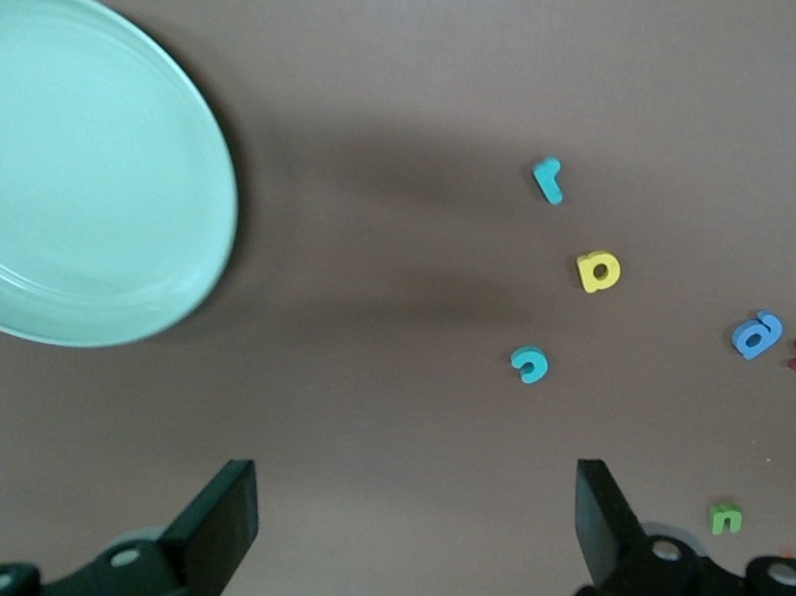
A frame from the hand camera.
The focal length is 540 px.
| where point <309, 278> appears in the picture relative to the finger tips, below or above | above |
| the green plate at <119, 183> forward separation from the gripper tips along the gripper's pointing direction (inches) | 6 |
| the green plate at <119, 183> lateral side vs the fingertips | left |
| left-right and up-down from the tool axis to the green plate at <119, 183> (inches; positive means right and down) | [-7, -4] |
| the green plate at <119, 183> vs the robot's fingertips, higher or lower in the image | higher |
